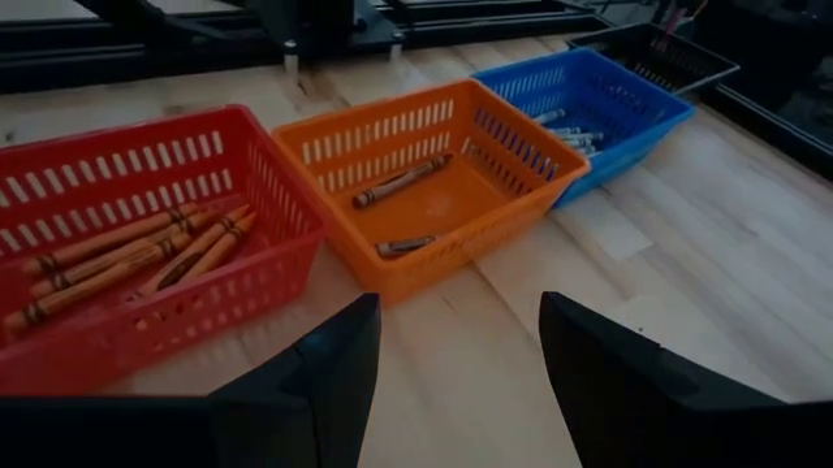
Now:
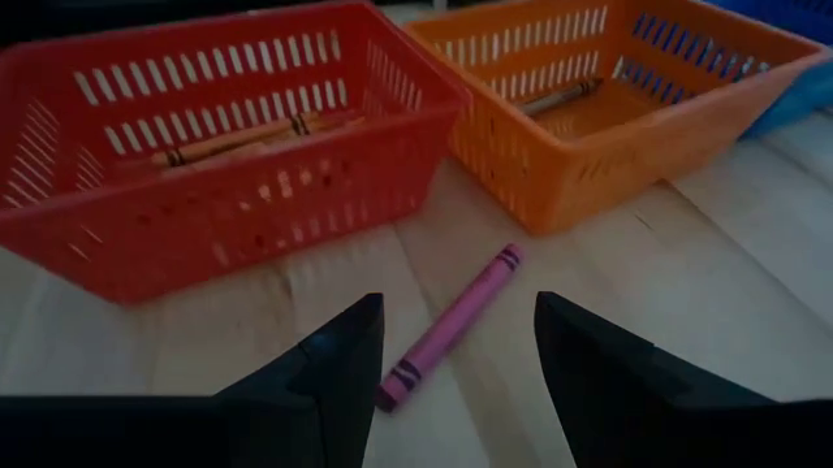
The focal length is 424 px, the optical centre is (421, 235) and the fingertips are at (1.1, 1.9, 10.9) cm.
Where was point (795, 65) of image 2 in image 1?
[571, 175]
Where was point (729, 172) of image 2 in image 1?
[524, 246]
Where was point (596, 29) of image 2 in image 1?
[446, 116]
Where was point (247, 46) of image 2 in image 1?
[128, 151]
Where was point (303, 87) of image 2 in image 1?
[189, 179]
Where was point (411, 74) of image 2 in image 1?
[286, 187]
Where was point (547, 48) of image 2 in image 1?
[403, 135]
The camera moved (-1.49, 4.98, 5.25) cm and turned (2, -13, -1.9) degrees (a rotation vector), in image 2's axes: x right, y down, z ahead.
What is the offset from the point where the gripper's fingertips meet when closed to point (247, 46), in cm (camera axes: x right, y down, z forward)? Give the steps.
In image 1: (128, 151)
Lens distortion: small
Corrected for the turn = (128, 151) rotated by (-2, 13, 1.9) degrees = (256, 168)
Parallax in y = 168 − 46 = 122 px
Pixels from centre = 168 − 235 = -67 px
Depth = (focal length × move down − pixels from centre × move ahead) / parallax = (424 × 4.98 − (-67) × 5.25) / 122 = (2111.52 − (-351.75)) / 122 = 2463.27 / 122 = 20.2 cm
Right of the camera = (x − centre x) × depth / focal length = (247 − 421) × 20.2 / 424 = -8.3 cm
Down from the camera = (y − centre y) × depth / focal length = (46 − 235) × 20.2 / 424 = -9.0 cm
Offset = (right, down, depth) − fingertips = (-8.3, -9.0, 20.2) − (1.1, 1.9, 10.9) = (-9.4, -10.9, 9.3) cm
Between the fingers? no
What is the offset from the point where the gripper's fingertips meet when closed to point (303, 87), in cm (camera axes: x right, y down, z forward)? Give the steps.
In image 1: (189, 179)
Lens distortion: small
Corrected for the turn = (189, 179) rotated by (-2, 13, 1.9) degrees = (304, 193)
Parallax in y = 193 − 87 = 106 px
Pixels from centre = 193 − 235 = -42 px
Depth = (focal length × move down − pixels from centre × move ahead) / parallax = (424 × 4.98 − (-42) × 5.25) / 106 = (2111.52 − (-220.5)) / 106 = 2332.02 / 106 = 22.0 cm
Right of the camera = (x − centre x) × depth / focal length = (303 − 421) × 22.0 / 424 = -6.1 cm
Down from the camera = (y − centre y) × depth / focal length = (87 − 235) × 22.0 / 424 = -7.7 cm
Offset = (right, down, depth) − fingertips = (-6.1, -7.7, 22.0) − (1.1, 1.9, 10.9) = (-7.2, -9.6, 11.1) cm
Between the fingers? no
